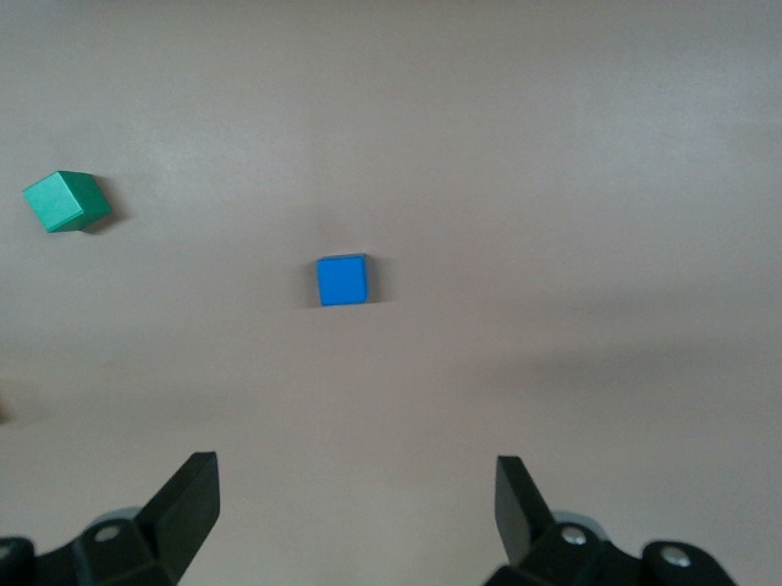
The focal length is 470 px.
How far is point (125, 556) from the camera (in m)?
0.10
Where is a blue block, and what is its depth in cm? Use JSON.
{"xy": [342, 278], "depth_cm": 50.0}
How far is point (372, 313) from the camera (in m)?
0.56
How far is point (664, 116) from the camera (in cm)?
51.4
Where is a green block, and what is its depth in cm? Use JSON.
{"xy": [67, 199], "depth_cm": 48.4}
